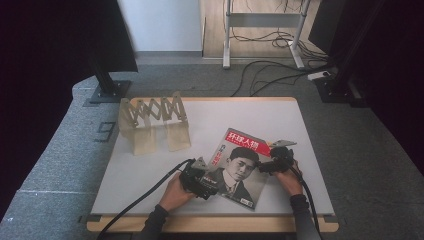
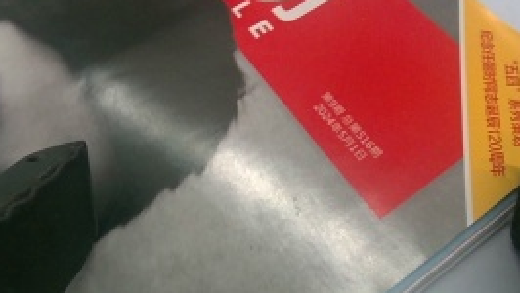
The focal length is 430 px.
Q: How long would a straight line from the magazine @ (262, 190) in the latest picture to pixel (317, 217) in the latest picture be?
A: 1.3 cm
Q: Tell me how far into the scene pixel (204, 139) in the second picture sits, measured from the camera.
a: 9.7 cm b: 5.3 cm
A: a
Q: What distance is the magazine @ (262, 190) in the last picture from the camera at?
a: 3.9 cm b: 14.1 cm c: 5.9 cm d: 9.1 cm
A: d
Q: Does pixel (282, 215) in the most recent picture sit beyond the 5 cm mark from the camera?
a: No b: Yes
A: b
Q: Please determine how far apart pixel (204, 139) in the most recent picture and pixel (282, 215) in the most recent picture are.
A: 2.5 cm
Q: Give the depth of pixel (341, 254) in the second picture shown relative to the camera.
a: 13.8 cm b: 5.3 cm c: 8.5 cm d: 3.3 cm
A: c
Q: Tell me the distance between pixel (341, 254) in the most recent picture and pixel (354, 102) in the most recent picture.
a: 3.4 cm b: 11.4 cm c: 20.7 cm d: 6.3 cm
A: a
